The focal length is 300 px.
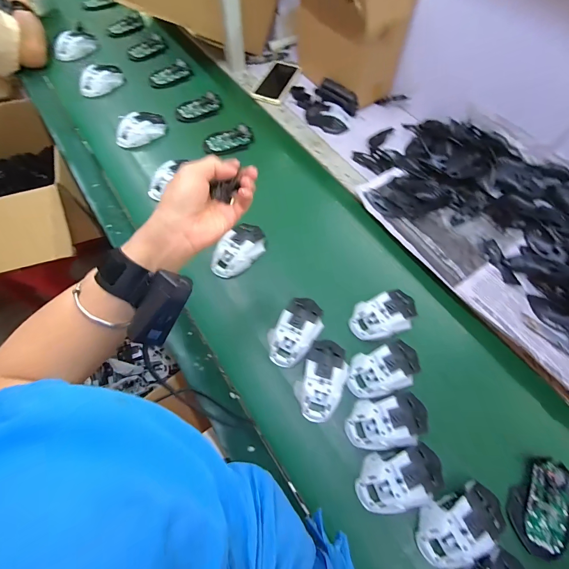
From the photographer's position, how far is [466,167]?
23.46 inches

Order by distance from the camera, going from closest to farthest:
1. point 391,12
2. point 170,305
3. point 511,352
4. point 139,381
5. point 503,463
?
1. point 170,305
2. point 503,463
3. point 511,352
4. point 391,12
5. point 139,381

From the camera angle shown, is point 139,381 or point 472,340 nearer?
point 472,340

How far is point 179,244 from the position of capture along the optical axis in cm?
28.7

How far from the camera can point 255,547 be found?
0.649 feet

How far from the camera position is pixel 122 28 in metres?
0.887

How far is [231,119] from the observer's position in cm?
73.1

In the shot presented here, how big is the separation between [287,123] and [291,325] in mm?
516

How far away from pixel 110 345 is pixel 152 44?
920 millimetres

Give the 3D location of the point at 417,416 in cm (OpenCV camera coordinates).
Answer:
(19.1, 18.9, 43.3)

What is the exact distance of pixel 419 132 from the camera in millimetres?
692

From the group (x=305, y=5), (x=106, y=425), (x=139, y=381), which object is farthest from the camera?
(x=139, y=381)

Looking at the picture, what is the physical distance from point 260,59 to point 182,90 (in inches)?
9.32

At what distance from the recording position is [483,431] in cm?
44.3

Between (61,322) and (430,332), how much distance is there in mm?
499

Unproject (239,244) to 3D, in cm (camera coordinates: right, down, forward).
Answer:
(-7.9, -7.0, 52.9)

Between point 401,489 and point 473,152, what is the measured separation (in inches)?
24.16

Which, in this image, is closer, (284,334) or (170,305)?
(170,305)

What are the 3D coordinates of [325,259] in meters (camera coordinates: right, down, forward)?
(0.081, -0.050, 0.600)

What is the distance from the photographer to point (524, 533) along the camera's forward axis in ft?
1.247

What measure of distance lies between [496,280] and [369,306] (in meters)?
0.247

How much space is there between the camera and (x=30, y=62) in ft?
2.516

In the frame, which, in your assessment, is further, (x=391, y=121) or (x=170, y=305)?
(x=391, y=121)
